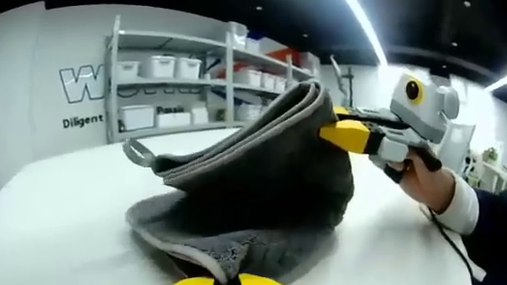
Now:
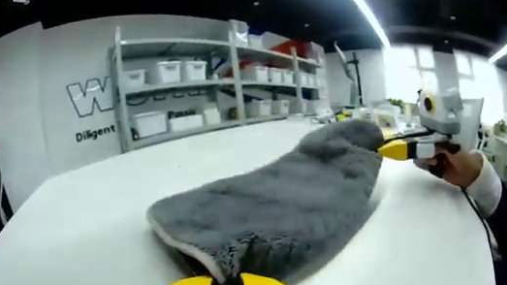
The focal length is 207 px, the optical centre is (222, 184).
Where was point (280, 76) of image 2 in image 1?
[273, 82]
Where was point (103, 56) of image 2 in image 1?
[99, 44]
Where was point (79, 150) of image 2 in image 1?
[65, 137]
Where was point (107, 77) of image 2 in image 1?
[100, 65]
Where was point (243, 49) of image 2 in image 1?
[240, 52]
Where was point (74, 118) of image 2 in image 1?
[63, 104]
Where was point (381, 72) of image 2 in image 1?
[374, 89]
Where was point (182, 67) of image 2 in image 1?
[176, 63]
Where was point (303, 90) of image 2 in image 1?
hidden
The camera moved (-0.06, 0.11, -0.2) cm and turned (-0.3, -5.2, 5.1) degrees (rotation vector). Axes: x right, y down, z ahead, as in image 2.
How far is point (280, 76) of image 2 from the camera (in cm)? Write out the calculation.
In image 1: (273, 82)
Lens distortion: too large to triangulate
Depth ≈ 302.0 cm
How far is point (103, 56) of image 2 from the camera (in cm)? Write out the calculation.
In image 1: (99, 44)
Lens distortion: too large to triangulate
Depth ≈ 194.5 cm
